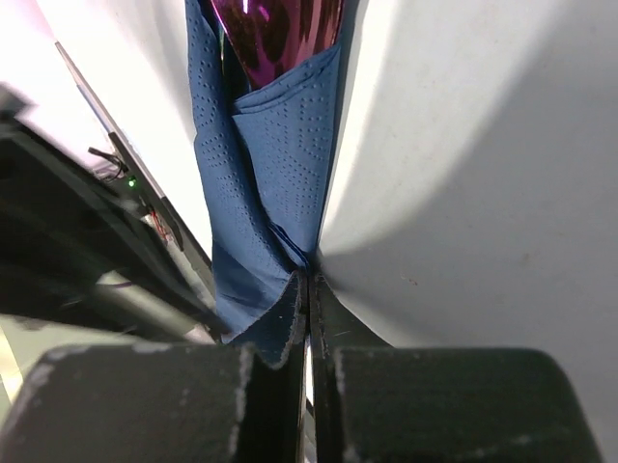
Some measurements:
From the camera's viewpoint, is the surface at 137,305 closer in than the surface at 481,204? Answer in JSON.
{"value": false}
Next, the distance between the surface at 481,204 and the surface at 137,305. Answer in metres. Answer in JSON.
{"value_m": 0.148}
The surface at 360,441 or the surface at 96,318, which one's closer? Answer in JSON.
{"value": "surface at 360,441"}
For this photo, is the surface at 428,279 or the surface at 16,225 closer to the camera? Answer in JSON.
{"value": "surface at 428,279"}
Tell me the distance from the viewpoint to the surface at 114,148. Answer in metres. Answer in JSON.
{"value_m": 0.562}
